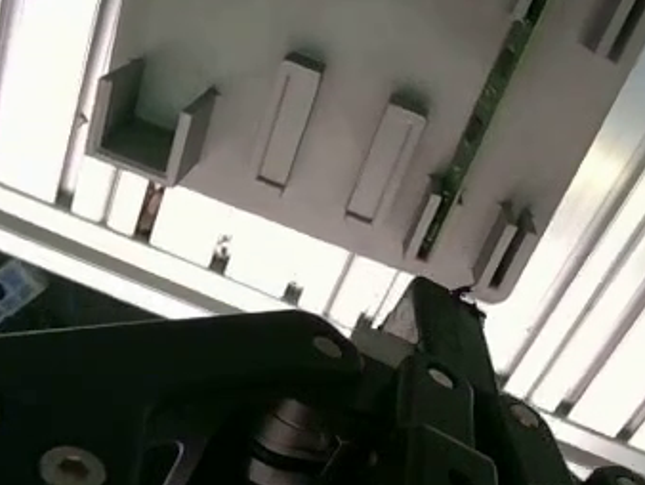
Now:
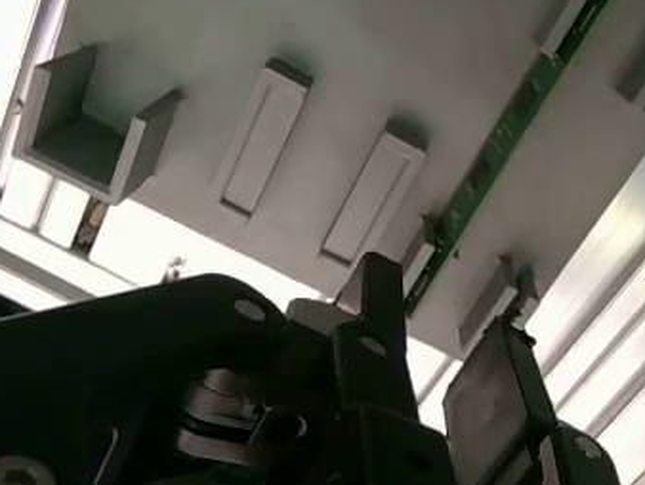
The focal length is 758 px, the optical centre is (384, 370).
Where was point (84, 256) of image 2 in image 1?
[145, 241]
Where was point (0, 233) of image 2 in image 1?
[74, 229]
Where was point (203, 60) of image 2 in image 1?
[232, 60]
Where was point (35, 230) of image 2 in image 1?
[103, 223]
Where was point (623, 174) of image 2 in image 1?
[599, 118]
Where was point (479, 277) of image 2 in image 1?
[484, 224]
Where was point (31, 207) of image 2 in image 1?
[99, 203]
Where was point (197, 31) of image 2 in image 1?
[225, 36]
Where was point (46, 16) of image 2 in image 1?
[100, 36]
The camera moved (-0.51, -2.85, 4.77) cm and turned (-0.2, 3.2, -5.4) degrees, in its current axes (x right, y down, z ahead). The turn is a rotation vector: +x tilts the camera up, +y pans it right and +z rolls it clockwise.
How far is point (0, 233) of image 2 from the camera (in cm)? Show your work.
Match in image 1: (74, 229)
Lens distortion: small
With the camera's turn undone = (74, 229) rotated by (0.2, -3.2, 5.4) degrees = (39, 191)
Parallax in y = 191 - 233 = -42 px
Pixels from centre = 191 - 370 = -179 px
Depth = (focal length · move down - pixels from centre · move ahead) / parallax = (758 · (-2.85) - (-179) · 4.77) / (-42) = (-2160.3 - (-853.83)) / (-42) = -1306.47 / (-42) = 31.1 cm
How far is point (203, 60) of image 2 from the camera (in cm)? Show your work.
Match in image 1: (232, 60)
Lens distortion: small
With the camera's turn undone = (232, 60) rotated by (0.2, -3.2, 5.4) degrees = (218, 38)
Parallax in y = 38 - 60 = -22 px
Pixels from centre = 38 - 370 = -332 px
Depth = (focal length · move down - pixels from centre · move ahead) / parallax = (758 · (-2.85) - (-332) · 4.77) / (-22) = (-2160.3 - (-1583.64)) / (-22) = -576.66 / (-22) = 26.2 cm
